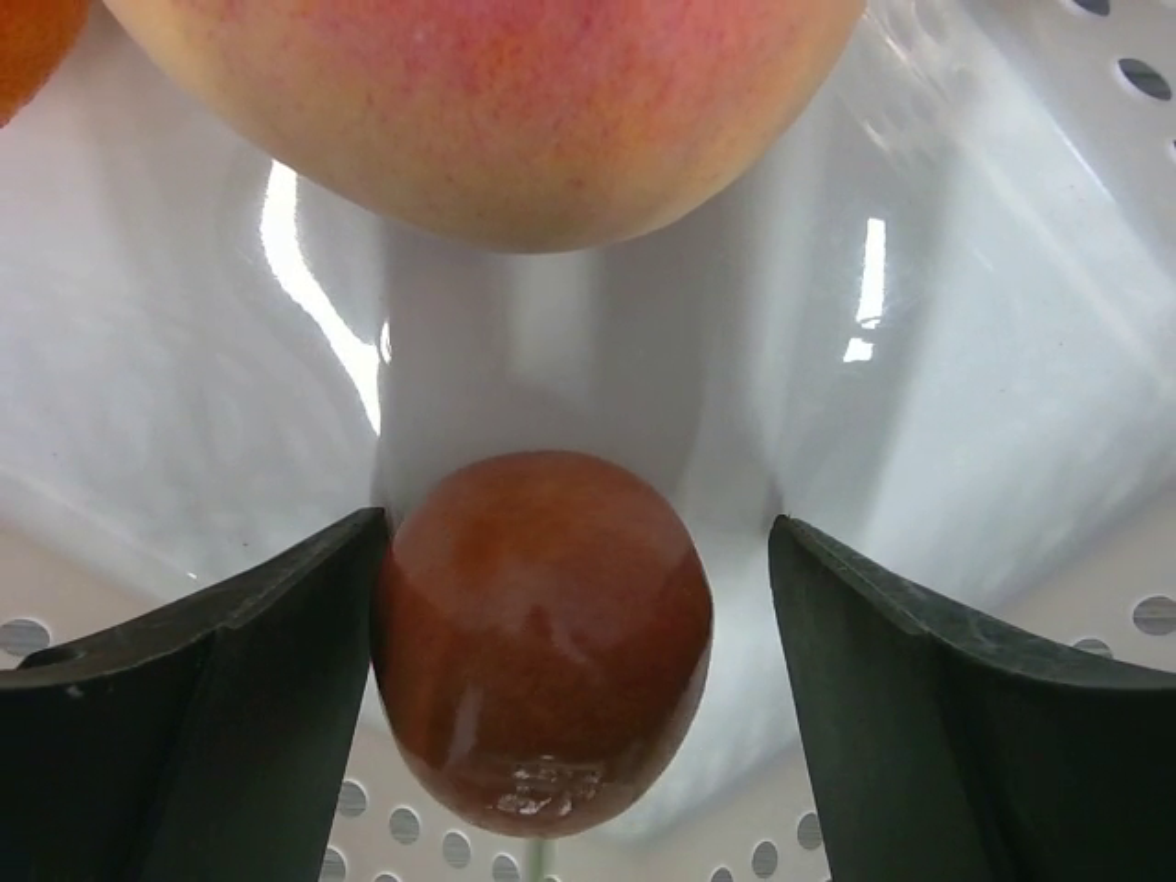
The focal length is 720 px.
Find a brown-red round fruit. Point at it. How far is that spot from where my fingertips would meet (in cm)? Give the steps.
Where the fingertips would meet: pixel (577, 526), depth ≈ 14.9 cm
Brown-red round fruit: pixel (541, 633), depth ≈ 10.3 cm
Ahead = object depth - fingertip depth = 10.3 - 14.9 = -4.6 cm
Right of the fingertips ≈ -0.5 cm
Down from the fingertips ≈ 1.0 cm
Distance = √(ahead² + right² + down²) = √((-4.6)² + (-0.5)² + 1.0²) = 4.7 cm
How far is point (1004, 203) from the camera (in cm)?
11.8
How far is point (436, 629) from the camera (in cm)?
10.8
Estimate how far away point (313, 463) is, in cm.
14.3
